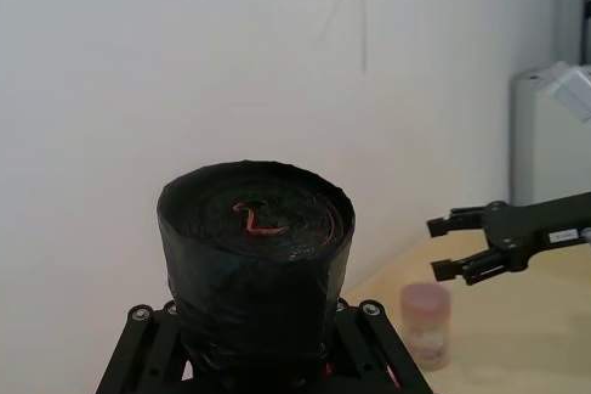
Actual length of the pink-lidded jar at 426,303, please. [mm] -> 92 mm.
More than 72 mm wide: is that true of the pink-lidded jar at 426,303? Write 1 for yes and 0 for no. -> 0
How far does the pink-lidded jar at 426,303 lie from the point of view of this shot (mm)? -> 482 mm.
